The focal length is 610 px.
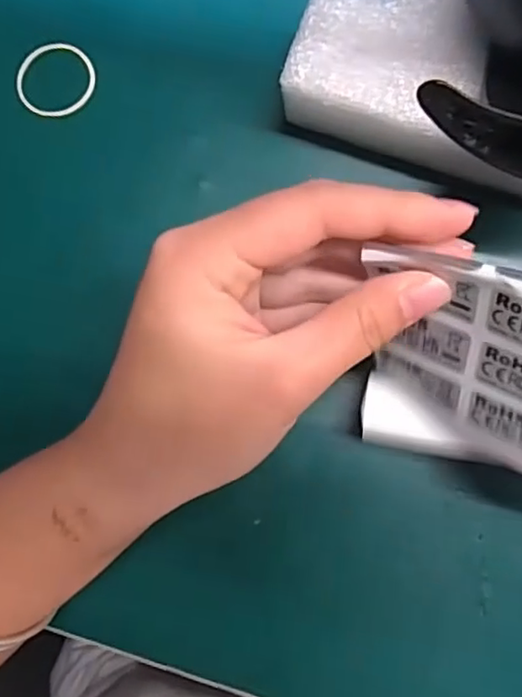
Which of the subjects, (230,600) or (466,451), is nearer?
(466,451)

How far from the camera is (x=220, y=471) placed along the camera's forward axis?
183 millimetres

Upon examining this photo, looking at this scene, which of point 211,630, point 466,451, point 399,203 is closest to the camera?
point 399,203

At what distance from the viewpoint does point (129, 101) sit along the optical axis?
0.272 m

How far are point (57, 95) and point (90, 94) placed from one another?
0.049 ft

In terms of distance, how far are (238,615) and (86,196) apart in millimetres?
197

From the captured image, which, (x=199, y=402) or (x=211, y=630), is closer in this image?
(x=199, y=402)

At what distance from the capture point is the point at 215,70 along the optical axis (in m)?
0.268

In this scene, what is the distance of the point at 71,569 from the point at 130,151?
179 mm

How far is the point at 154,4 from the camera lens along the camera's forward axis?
0.896ft

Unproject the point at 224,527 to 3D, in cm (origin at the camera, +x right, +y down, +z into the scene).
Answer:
(-1.6, 7.5, 25.6)

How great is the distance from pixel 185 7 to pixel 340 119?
9.8cm

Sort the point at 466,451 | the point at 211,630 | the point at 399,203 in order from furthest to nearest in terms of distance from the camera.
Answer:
the point at 211,630 > the point at 466,451 > the point at 399,203

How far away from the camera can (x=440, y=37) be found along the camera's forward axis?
224 mm

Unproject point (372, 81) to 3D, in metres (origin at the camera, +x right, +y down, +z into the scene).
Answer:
(0.041, -0.097, 0.226)

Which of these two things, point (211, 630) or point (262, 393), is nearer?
point (262, 393)

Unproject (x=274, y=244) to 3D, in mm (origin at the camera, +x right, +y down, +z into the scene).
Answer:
(4, -28, 165)

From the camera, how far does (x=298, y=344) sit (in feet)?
0.568

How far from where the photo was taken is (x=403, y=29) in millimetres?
226

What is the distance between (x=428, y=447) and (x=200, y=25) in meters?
0.203

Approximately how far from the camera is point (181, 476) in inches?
7.05

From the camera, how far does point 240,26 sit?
10.54 inches

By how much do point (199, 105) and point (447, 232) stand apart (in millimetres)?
146
